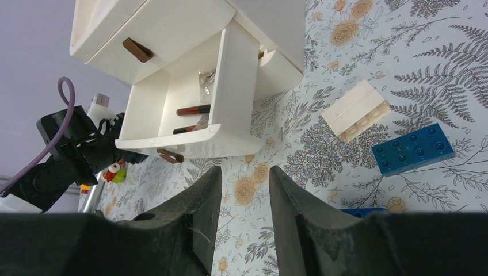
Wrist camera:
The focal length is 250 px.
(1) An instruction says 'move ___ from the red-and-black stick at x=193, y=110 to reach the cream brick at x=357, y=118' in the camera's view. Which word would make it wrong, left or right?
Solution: left
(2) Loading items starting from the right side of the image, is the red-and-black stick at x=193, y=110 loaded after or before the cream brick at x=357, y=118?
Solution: after
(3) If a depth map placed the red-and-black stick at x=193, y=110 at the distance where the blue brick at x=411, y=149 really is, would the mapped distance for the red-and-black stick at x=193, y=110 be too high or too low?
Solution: too low
